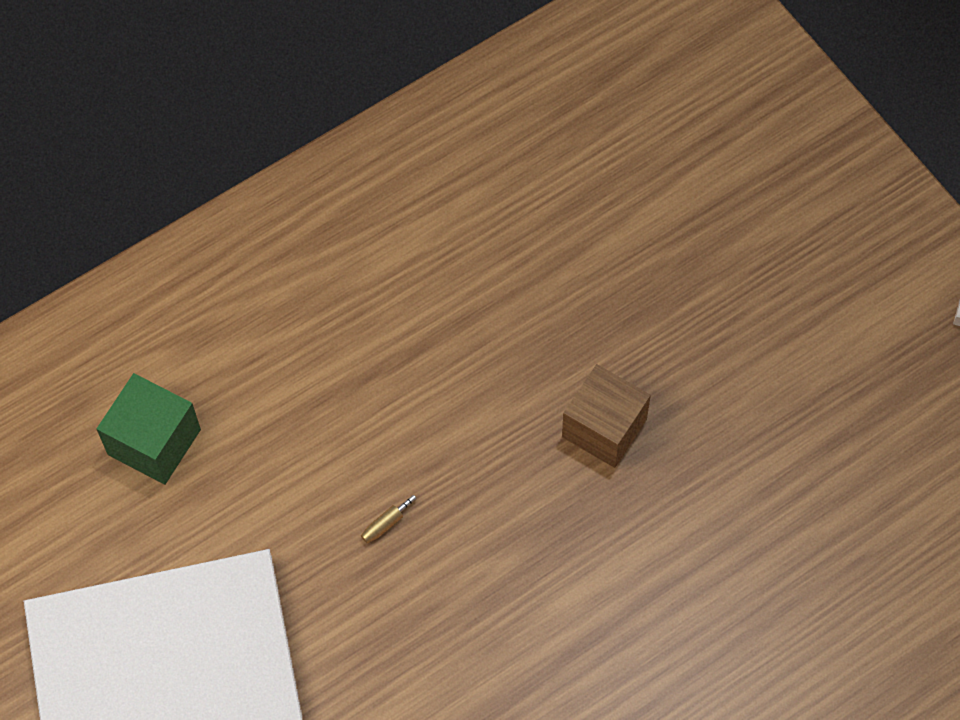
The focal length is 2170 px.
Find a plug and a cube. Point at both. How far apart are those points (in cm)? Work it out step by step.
Plug: at (385, 521), depth ≈ 130.9 cm
Cube: at (149, 428), depth ≈ 130.0 cm
Difference in the image plane ≈ 15.2 cm
Depth difference = 130.9 − 130.0 = 0.9 cm
Distance = √(difference in the image plane² + depth difference²) = √(15.2² + 0.9²) = 15.2 cm
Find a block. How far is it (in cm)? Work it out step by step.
Position in the image: (605, 415)
Edges: (584, 450), (625, 380)
Span in the image = √((625 − 584)² + (450 − 380)²) = 81 px
Actual span ≈ 5.1 cm
Depth = focal length × actual span / span in the image = 2170 × 5.1 / 81 = 136.6 cm
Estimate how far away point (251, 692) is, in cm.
125.4
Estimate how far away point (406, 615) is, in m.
1.294
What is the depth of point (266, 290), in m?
1.385
